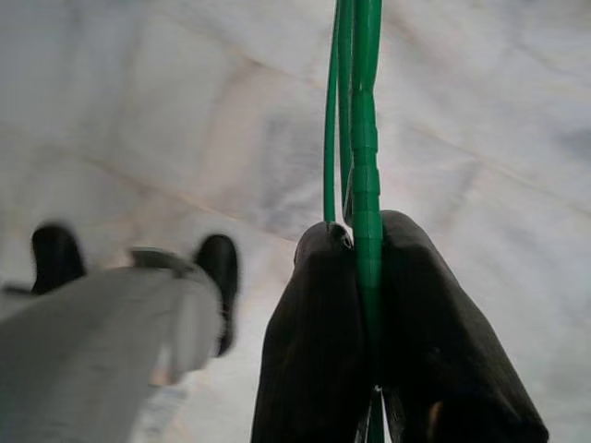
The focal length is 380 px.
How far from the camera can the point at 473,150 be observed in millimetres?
625

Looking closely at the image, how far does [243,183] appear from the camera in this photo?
61.0cm

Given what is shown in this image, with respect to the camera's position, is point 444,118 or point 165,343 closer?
point 165,343

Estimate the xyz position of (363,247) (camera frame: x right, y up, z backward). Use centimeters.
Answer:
(1.3, -0.6, -7.0)

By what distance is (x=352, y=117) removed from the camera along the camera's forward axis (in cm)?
7.5

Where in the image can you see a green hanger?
(362, 139)

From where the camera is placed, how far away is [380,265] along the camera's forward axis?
0.07 meters

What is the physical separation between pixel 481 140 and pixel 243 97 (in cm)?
40.2

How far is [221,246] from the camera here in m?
0.60

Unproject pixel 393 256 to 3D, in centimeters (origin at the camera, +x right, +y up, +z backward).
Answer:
(1.8, -0.7, -6.8)

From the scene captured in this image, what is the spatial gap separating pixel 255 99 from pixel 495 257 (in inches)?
19.09

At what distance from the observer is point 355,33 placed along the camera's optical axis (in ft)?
0.25

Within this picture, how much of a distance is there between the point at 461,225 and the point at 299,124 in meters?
0.32

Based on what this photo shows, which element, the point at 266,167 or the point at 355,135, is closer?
the point at 355,135

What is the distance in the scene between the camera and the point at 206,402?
2.040ft

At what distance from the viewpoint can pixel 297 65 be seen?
59.7cm

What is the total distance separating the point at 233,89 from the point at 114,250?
1.070 ft

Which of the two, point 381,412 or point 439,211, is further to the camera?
point 439,211
